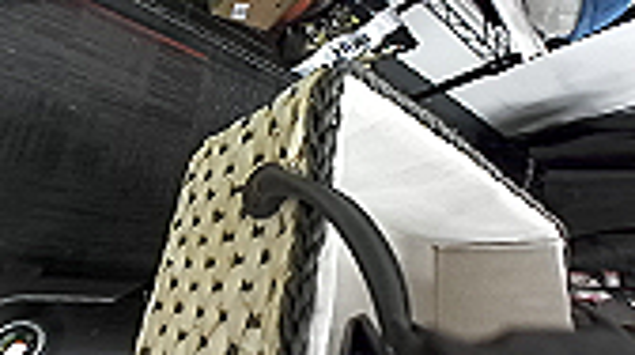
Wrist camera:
As seen in the photo, which lies farther from the camera: the surface at (x=364, y=228) or the surface at (x=100, y=202)?
Answer:
surface at (x=100, y=202)
As seen in the photo, which lies farther from the camera: the surface at (x=153, y=81) or the surface at (x=28, y=126)?
Answer:
surface at (x=153, y=81)
As seen in the photo, which lies farther from the camera: the surface at (x=289, y=130) or the surface at (x=126, y=186)?
Answer:
surface at (x=126, y=186)
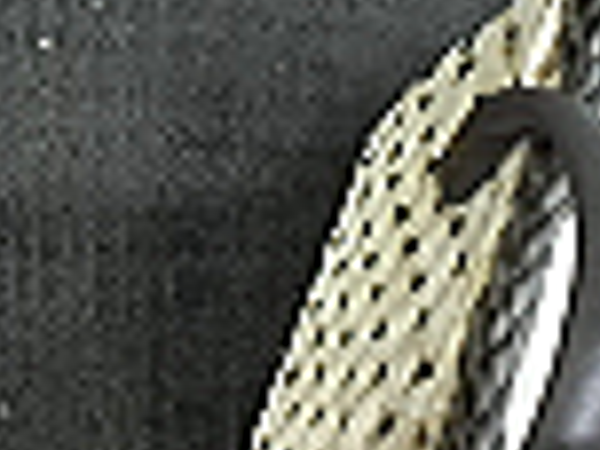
As seen in the photo, which lies farther from the camera: the surface at (x=501, y=67) or the surface at (x=122, y=67)?
Answer:
surface at (x=122, y=67)
As seen in the photo, which lies farther from the camera: the surface at (x=319, y=209) or the surface at (x=43, y=327)?
Answer:
surface at (x=319, y=209)
